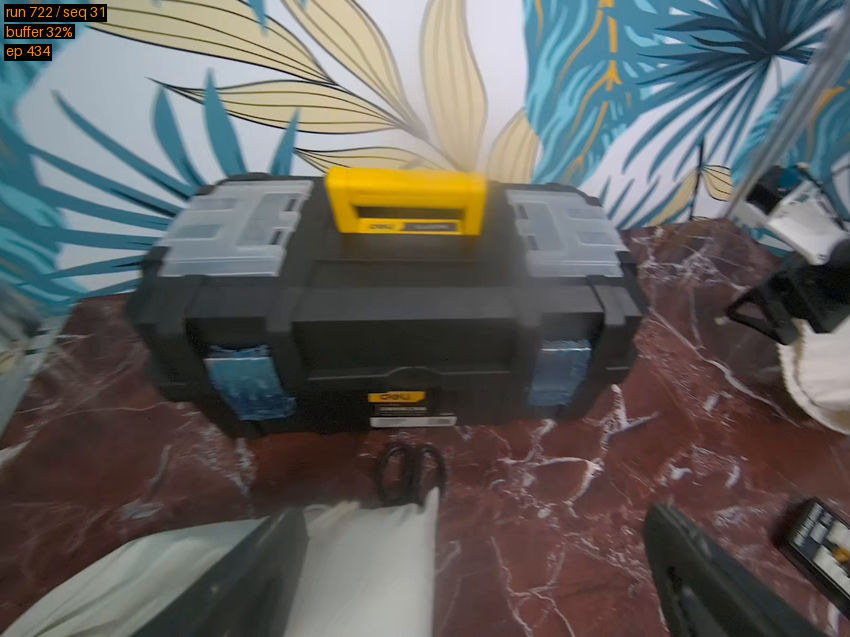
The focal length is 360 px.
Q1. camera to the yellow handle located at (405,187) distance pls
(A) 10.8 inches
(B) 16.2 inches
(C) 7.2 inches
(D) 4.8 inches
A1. A

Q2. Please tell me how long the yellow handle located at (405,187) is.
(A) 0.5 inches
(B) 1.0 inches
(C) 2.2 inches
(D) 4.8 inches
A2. D

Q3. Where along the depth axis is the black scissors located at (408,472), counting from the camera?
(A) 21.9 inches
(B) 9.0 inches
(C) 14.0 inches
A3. C

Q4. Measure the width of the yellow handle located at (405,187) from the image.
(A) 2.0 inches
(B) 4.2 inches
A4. A

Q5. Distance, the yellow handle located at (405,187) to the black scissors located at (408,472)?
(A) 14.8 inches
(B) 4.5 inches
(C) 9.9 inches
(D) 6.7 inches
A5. C

